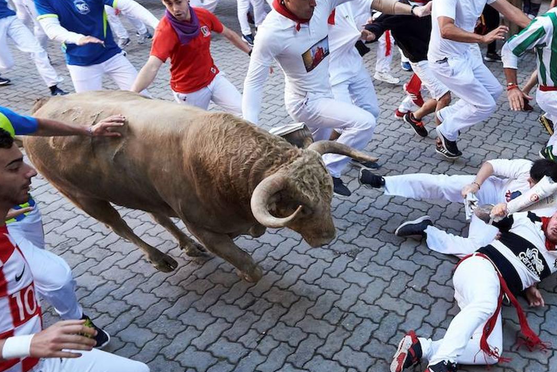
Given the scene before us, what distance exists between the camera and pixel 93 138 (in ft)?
13.8

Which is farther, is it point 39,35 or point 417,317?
point 39,35

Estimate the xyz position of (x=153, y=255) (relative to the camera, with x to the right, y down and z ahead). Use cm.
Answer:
(-115, 64, 490)

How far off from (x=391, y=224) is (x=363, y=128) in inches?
40.3

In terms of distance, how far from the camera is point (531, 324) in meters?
4.06

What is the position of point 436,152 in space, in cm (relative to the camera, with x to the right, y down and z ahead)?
(199, -43, 653)

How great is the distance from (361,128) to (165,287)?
245 cm

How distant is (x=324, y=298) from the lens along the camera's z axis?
4.48 metres

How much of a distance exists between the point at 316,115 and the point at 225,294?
202 centimetres

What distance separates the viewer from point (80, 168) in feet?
14.1

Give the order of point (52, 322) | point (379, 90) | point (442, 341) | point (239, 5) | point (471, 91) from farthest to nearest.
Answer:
point (239, 5), point (379, 90), point (471, 91), point (52, 322), point (442, 341)

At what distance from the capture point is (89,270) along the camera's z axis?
5.18 meters

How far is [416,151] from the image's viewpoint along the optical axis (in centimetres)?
658

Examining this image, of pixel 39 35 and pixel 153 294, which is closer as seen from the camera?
pixel 153 294

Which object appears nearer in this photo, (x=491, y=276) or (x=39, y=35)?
(x=491, y=276)

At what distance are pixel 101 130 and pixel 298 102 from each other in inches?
82.2

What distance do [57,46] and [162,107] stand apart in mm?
9096

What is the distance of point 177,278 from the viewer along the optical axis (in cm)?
493

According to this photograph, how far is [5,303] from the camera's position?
94.4 inches

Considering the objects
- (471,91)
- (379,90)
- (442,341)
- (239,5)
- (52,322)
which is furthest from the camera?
(239,5)

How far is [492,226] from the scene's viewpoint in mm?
4604

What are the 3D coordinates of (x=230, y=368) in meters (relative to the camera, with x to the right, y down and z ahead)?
(-0.36, 1.37, 3.95)

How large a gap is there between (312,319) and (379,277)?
0.77 meters
